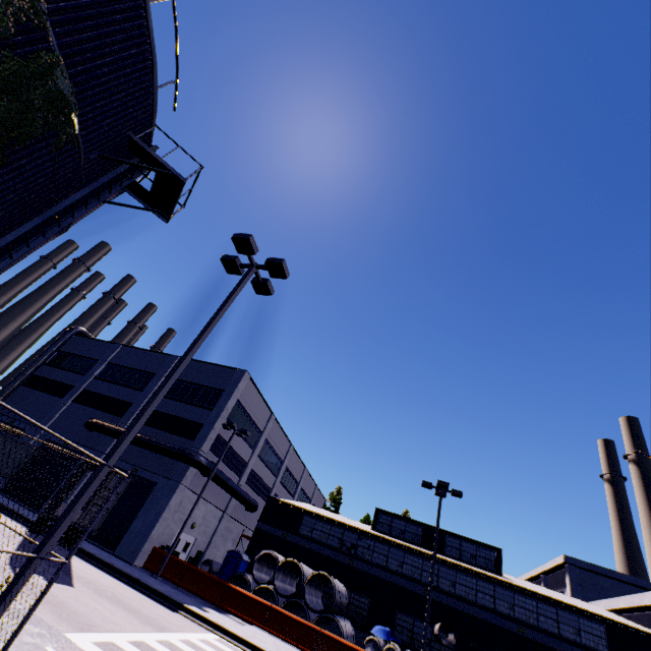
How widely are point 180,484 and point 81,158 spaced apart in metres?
22.0

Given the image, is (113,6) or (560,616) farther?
(560,616)

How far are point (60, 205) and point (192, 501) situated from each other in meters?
23.7

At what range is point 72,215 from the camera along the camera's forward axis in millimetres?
9727

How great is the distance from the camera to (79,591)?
37.6 feet

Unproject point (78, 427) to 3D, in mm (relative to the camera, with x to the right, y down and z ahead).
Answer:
(-21799, 9034, 28766)

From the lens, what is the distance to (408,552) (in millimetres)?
26188

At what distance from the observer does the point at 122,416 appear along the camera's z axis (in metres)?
28.7

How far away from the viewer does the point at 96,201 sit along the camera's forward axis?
10430mm

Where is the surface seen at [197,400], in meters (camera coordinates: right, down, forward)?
(-11.23, 6.57, 28.62)

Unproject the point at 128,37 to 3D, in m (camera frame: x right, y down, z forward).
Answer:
(-5.05, -7.40, 8.35)

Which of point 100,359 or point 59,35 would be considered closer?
point 59,35

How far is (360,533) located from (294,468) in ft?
56.6

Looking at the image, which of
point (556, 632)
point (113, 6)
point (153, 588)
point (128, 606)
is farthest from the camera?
point (556, 632)

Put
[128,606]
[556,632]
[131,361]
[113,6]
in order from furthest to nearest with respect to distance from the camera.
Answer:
[131,361]
[556,632]
[128,606]
[113,6]

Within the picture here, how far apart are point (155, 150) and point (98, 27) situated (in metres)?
3.85

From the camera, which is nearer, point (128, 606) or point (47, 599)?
point (47, 599)

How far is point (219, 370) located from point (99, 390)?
12.2 meters

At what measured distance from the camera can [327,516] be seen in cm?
2897

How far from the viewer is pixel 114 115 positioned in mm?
9156

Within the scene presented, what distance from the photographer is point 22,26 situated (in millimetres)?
6238

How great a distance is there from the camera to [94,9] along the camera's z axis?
287 inches

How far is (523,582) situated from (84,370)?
4651 cm
